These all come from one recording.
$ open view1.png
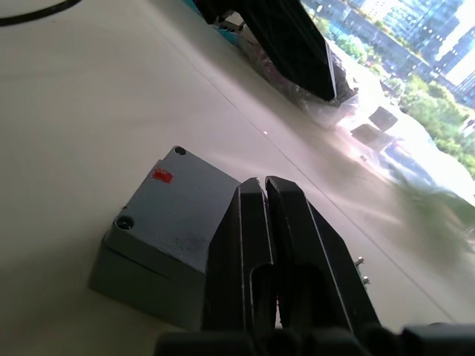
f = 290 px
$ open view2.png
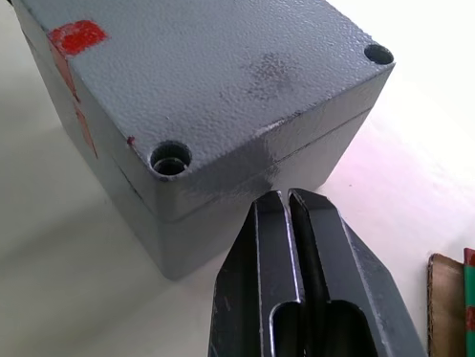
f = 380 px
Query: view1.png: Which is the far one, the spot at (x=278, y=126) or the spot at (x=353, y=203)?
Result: spot at (x=278, y=126)
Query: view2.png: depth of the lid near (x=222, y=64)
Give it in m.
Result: 0.083
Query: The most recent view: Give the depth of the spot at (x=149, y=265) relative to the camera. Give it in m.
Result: 0.111
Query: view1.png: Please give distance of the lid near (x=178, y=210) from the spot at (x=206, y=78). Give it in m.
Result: 0.314
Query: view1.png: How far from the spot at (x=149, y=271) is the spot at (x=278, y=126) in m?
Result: 0.339
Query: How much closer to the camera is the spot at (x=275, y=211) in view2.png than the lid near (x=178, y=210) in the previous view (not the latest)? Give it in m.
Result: 0.045
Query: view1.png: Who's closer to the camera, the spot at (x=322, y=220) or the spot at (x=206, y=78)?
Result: spot at (x=322, y=220)
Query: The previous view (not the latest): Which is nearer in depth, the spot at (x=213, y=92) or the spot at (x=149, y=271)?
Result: spot at (x=149, y=271)
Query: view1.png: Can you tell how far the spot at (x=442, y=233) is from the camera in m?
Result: 0.431
